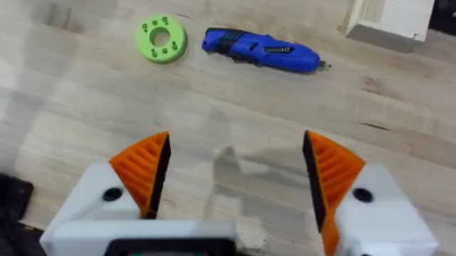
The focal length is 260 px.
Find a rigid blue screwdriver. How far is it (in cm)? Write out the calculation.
Pixel: (260, 52)
Opposite edges: (203, 38), (325, 62)
Apparent span = sqrt((325 - 203)**2 + (62 - 38)**2) = 124 px
Physical span ~ 22.1 cm
Depth = focal length * physical span / apparent span = 260 * 22.1 / 124 = 46.3 cm
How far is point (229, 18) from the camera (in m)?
0.49
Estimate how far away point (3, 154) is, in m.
0.48
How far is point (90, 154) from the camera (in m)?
0.47
